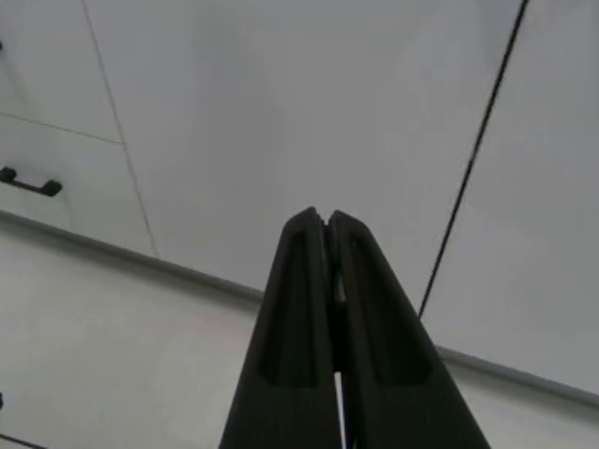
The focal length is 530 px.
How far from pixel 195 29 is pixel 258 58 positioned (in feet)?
0.21

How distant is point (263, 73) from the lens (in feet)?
1.64

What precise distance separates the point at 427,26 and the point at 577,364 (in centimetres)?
47.3

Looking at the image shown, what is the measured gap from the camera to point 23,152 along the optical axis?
725mm

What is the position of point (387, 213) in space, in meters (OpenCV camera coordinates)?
(0.097, -0.011, 0.581)

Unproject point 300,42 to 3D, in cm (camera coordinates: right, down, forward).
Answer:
(0.1, -15.8, 46.2)

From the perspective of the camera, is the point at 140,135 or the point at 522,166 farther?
the point at 140,135

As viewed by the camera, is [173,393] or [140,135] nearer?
[140,135]

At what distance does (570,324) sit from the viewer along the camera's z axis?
0.60 meters

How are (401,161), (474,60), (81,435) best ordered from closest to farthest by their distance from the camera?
(474,60), (401,161), (81,435)

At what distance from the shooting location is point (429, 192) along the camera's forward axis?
53.7 cm

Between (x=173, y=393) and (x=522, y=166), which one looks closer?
(x=522, y=166)

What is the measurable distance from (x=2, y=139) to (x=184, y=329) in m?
0.39

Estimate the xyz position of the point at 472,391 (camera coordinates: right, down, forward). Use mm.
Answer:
(260, 253, 781)

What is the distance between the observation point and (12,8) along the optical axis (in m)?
0.54

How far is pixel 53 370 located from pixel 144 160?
376 millimetres

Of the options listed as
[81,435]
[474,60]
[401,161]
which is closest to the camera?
[474,60]

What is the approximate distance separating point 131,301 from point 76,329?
95 millimetres

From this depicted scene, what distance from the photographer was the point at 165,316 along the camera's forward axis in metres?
0.85

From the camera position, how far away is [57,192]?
0.75 metres

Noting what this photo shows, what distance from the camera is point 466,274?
1.954 ft

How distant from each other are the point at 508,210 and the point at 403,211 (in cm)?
10.8

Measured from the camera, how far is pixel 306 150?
0.55 m
